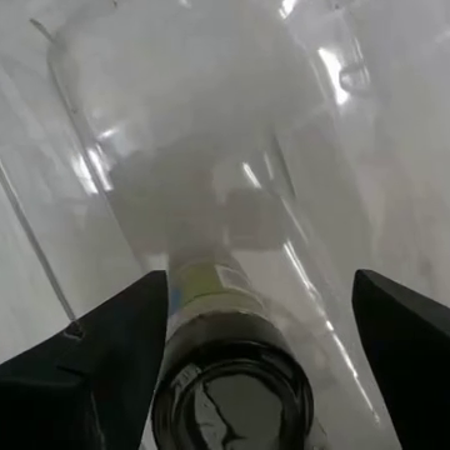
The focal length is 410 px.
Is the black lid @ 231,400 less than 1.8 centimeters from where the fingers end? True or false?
False

